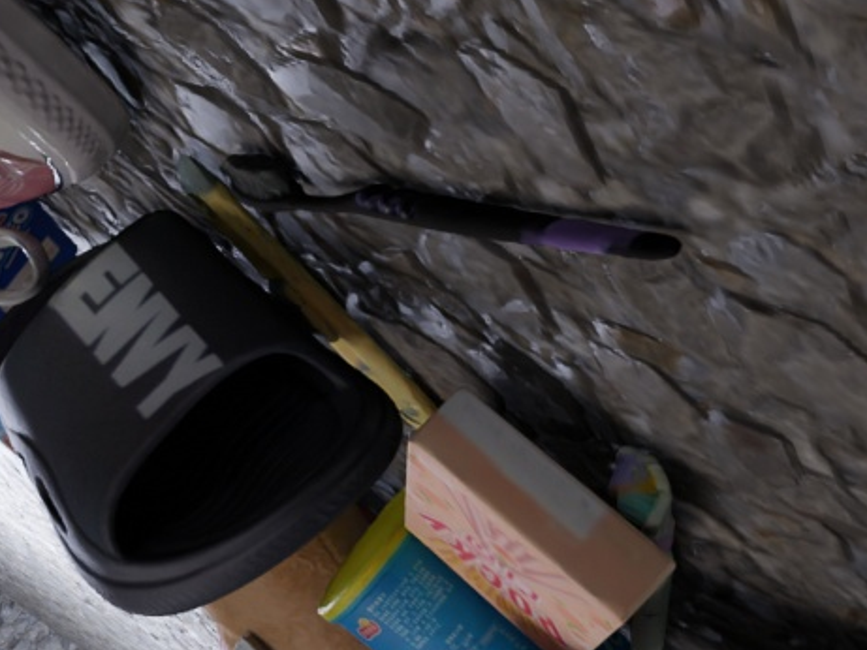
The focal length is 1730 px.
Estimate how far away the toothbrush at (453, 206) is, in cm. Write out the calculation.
Edge pixels: (234, 177), (677, 237)
True size across the view ≈ 12.0 cm
Size in pixels = √((677 - 234)² + (237 - 177)²) = 447 px
Distance = focal length · true size / size in pixels = 1730 · 12.0 / 447 = 46.4 cm
